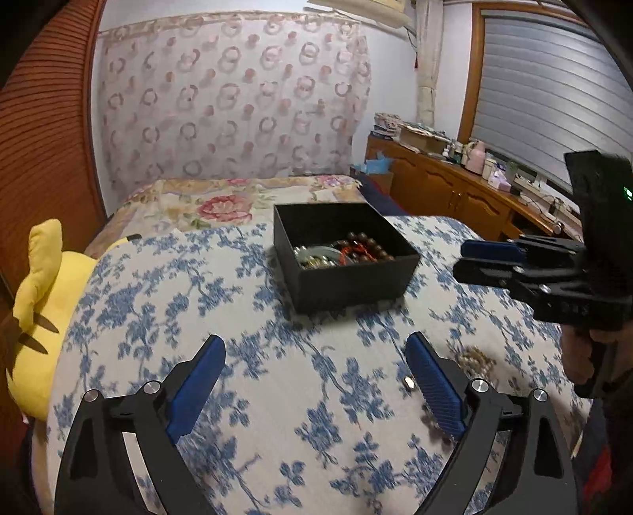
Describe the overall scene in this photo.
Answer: A bedroom-like room is seen from between two black gripper jaws with blue pads, facing a surface draped in blue-and-white floral fabric. An open dark box with beaded items sits on it, and a yellow plush-like object is at the left. Behind are a patterned curtain, a wooden cabinet with clutter on top, and a window with its blinds down.
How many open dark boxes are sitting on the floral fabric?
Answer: Just one.
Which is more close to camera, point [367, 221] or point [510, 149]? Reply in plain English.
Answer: Looking at point [367, 221] and point [510, 149], what sits nearer the lens is point [367, 221].
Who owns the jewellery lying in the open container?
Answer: The photo can't show that.
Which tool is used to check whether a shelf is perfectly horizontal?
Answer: A spirit level is used to check that.
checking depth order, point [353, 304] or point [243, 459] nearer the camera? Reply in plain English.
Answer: Between point [353, 304] and point [243, 459], the one closer to the camera is point [243, 459].
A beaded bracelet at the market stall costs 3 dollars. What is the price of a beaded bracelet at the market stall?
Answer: It costs 3 dollars.
